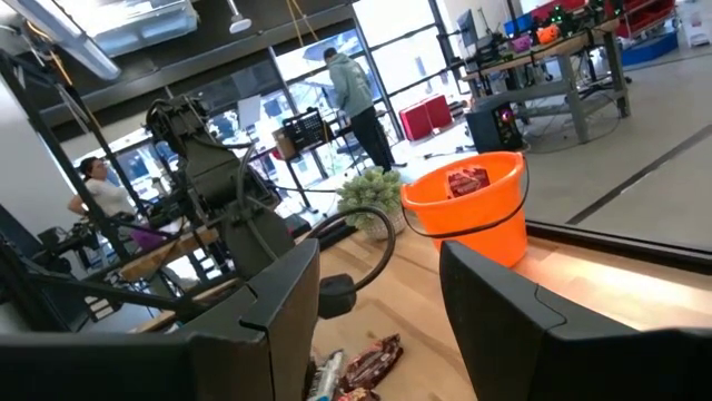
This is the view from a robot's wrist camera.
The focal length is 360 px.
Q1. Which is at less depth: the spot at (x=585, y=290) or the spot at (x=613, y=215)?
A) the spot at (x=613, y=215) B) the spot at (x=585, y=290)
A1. B

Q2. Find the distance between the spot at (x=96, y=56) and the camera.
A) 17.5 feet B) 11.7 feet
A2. B

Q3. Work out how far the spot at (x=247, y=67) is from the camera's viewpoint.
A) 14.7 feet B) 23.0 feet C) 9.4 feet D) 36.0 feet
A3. A

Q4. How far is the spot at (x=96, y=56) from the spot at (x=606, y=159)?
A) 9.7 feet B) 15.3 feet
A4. B

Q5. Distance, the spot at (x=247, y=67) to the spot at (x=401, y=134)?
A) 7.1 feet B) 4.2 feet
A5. A

